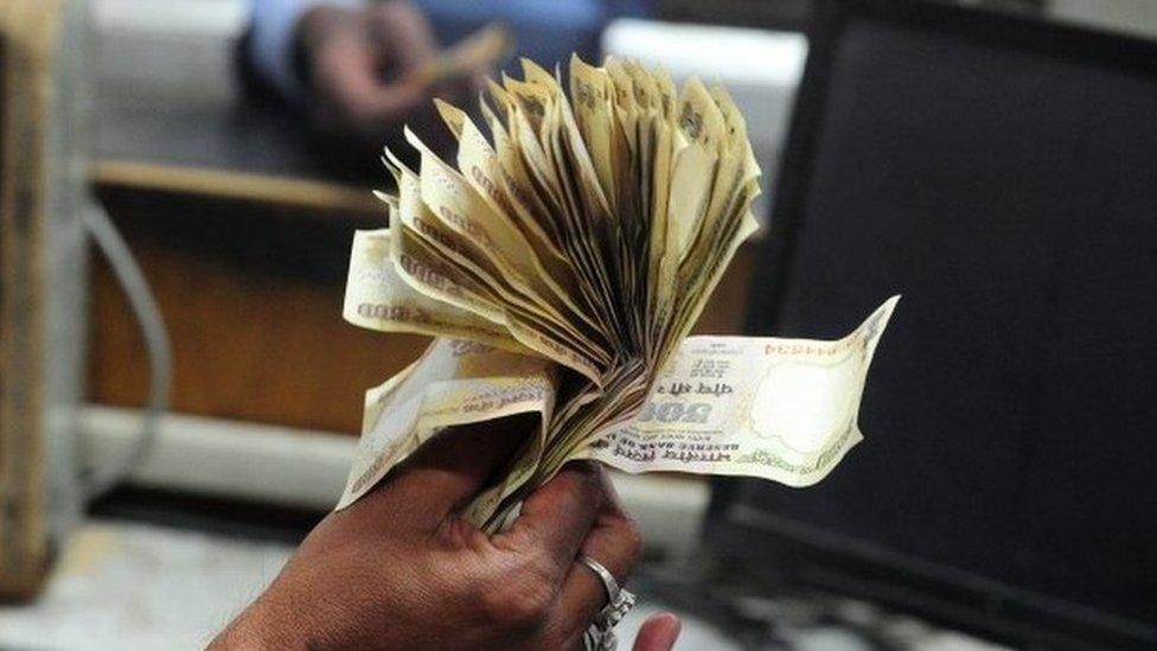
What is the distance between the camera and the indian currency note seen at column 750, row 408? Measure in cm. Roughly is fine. 99 cm
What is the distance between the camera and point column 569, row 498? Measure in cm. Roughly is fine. 100 cm
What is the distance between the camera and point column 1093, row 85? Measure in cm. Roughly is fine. 139 cm
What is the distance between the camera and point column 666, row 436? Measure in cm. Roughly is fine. 99 cm
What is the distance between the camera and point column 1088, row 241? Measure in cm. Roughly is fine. 140 cm
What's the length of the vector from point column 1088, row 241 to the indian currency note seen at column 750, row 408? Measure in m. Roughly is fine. 0.46 m
